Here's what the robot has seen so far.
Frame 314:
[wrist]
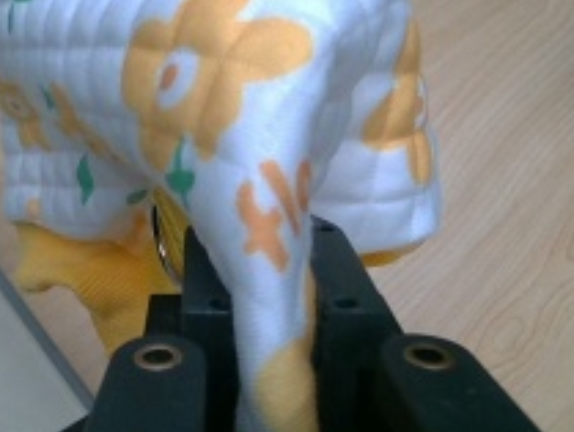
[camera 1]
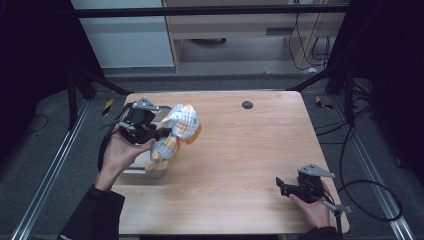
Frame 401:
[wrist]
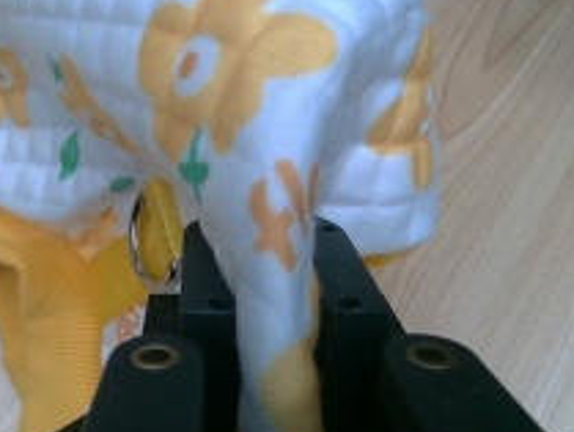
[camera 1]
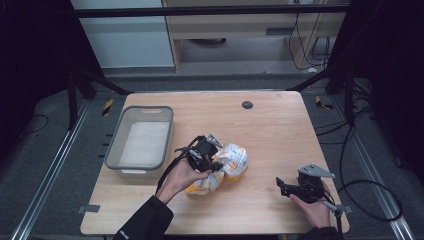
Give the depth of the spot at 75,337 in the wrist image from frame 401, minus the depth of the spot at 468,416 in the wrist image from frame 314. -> 10.7 centimetres
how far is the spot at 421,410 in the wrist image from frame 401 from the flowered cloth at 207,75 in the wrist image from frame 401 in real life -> 5.1 centimetres
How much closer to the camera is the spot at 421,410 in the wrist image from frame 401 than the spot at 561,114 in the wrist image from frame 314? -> 36.4 centimetres
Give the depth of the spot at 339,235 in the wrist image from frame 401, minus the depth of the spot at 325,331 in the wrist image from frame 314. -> 2.0 centimetres
